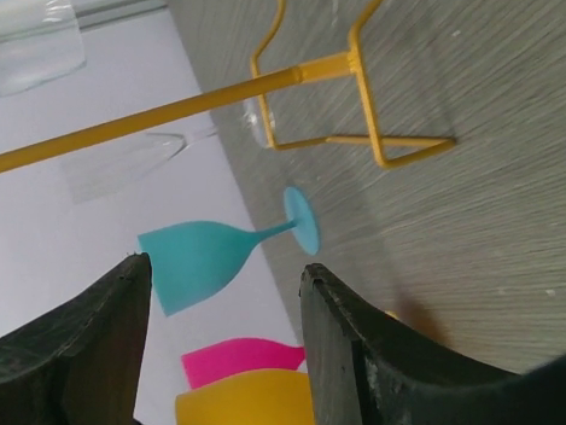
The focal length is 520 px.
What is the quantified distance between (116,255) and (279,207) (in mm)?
308

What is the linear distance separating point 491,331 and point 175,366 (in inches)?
21.72

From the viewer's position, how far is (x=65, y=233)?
0.754 m

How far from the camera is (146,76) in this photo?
0.832 meters

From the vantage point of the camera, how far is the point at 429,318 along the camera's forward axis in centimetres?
37.4

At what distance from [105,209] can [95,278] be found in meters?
0.105

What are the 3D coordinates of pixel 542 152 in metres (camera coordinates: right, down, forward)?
(0.111, -0.026, 0.235)

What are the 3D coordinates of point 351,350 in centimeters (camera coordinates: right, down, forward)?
(1.1, 2.2, 8.6)

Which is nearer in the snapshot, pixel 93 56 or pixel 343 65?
pixel 343 65

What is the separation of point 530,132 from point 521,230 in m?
0.051

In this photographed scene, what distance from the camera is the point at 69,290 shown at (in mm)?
741

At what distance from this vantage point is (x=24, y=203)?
746 mm

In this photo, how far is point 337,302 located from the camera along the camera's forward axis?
10.9cm

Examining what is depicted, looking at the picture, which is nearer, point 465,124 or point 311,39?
point 465,124

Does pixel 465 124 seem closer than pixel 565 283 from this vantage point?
No

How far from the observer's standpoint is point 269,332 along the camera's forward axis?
803mm

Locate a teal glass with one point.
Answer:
(202,262)

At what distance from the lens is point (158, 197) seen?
0.800 metres
